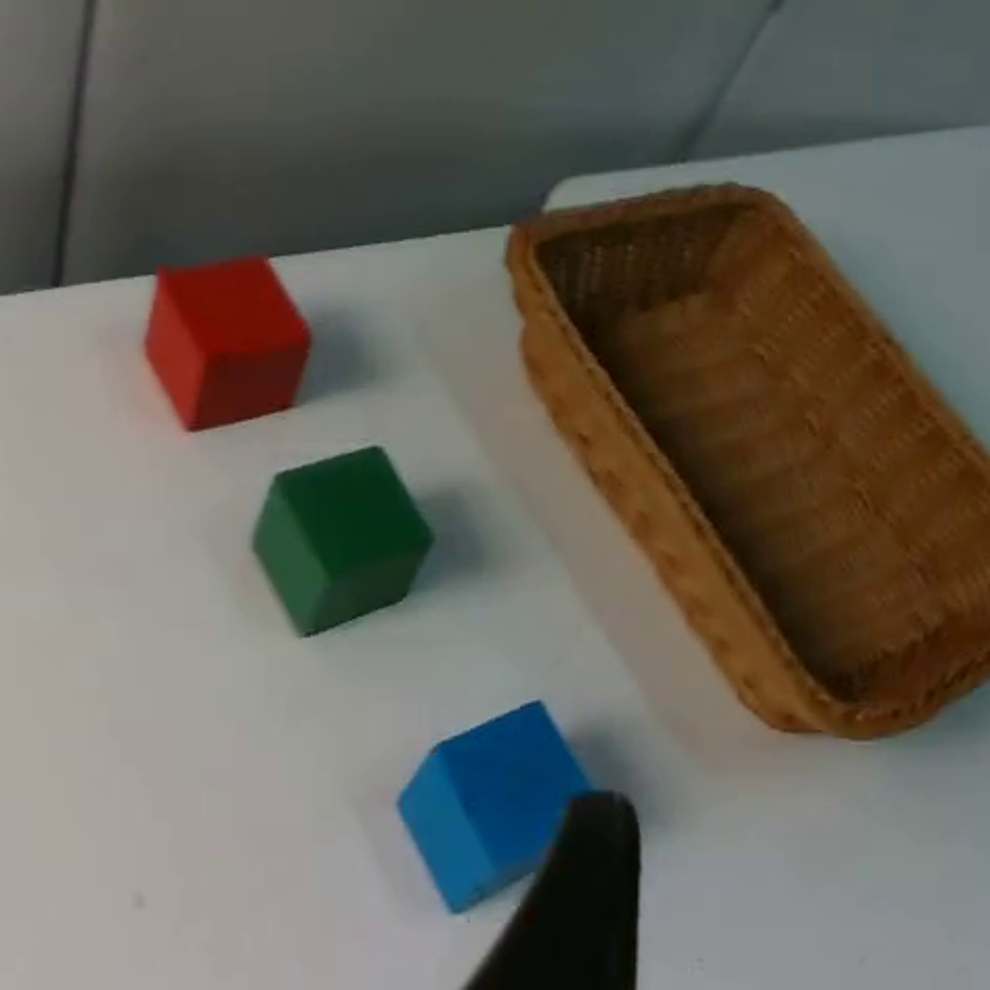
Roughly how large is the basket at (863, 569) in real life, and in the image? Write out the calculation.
Real size ≈ 29.8 cm
Edge pixels: (617, 202), (953, 699)
Size in pixels = √((953 − 617)² + (699 − 202)²) = 600 px
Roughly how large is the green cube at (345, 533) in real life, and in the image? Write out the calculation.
Real size ≈ 6.4 cm
Edge pixels: (269, 574), (410, 499)
Size in pixels = √((410 − 269)² + (574 − 499)²) = 160 px
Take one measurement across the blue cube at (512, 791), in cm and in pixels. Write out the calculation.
Real size ≈ 6.7 cm
Edge pixels: (417, 846), (572, 757)
Size in pixels = √((572 − 417)² + (846 − 757)²) = 179 px
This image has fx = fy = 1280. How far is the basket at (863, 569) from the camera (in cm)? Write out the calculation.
Distance from the camera = focal length × real size ÷ size in pixels = 1280 × 29.8 ÷ 600 = 63.6 cm
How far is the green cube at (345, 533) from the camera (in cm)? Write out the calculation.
Distance from the camera = focal length × real size ÷ size in pixels = 1280 × 6.4 ÷ 160 = 51.2 cm
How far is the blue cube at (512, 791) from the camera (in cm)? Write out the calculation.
Distance from the camera = focal length × real size ÷ size in pixels = 1280 × 6.7 ÷ 179 = 47.9 cm
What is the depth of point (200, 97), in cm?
61.5
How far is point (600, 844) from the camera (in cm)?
10.0
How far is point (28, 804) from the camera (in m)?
0.445
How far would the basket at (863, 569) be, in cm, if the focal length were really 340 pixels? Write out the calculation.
Distance from the camera = focal length × real size ÷ size in pixels = 340 × 29.8 ÷ 600 = 16.9 cm
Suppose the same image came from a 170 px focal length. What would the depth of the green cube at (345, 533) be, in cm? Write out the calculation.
Distance from the camera = focal length × real size ÷ size in pixels = 170 × 6.4 ÷ 160 = 6.8 cm
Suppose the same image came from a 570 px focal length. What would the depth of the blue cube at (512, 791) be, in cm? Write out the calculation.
Distance from the camera = focal length × real size ÷ size in pixels = 570 × 6.7 ÷ 179 = 21.3 cm
